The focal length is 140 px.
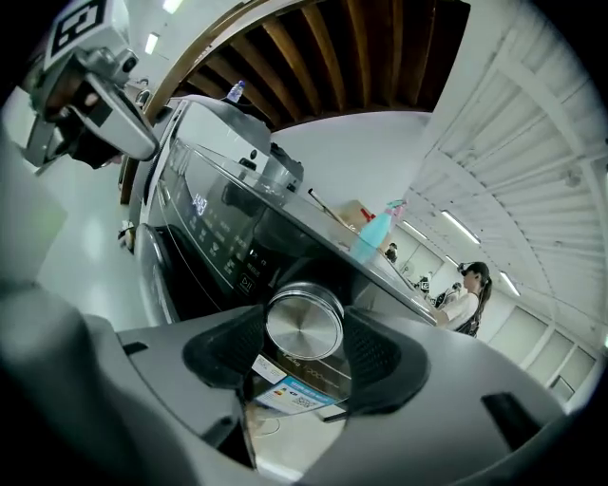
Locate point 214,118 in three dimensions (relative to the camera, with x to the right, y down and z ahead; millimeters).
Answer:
(-362, -479, 413)

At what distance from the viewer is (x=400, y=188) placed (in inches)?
56.43

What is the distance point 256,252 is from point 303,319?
2.72 inches

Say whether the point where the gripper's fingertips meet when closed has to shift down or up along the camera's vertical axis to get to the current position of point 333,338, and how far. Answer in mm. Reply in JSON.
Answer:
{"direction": "down", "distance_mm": 26}

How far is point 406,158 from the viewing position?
130.0 cm

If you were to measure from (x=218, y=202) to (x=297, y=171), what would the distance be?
1.273 meters

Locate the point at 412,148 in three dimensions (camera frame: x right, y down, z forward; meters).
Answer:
(1.215, -1.017, 1.241)

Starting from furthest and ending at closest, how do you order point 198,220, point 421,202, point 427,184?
1. point 421,202
2. point 427,184
3. point 198,220

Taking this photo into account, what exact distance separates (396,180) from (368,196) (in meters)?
0.392

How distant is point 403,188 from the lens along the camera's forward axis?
5.028 ft

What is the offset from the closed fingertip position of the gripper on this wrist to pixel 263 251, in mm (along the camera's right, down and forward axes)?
(-29, -42, 16)

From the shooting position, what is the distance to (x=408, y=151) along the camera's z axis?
1266mm

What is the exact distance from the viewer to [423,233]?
4829mm

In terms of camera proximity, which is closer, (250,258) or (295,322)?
(295,322)

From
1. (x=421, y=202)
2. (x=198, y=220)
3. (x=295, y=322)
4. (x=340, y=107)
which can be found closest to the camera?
(x=295, y=322)

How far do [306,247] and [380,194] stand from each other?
1668 millimetres

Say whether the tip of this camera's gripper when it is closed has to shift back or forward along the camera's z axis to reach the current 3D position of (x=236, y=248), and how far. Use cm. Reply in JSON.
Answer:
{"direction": "forward", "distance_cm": 2.5}

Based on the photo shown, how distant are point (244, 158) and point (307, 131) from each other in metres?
1.326

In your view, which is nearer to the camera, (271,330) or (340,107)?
(271,330)

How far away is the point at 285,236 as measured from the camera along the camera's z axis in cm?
11.8

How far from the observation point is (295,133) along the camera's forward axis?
1567 millimetres

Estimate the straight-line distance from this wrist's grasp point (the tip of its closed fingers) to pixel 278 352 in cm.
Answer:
6.7

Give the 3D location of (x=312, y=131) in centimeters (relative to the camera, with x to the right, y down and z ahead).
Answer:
(8.2, -129.2, 150.1)

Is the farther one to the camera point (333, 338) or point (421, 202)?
point (421, 202)

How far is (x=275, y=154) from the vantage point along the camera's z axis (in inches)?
43.01

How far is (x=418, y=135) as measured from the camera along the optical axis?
3.829 feet

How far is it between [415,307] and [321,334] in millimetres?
75
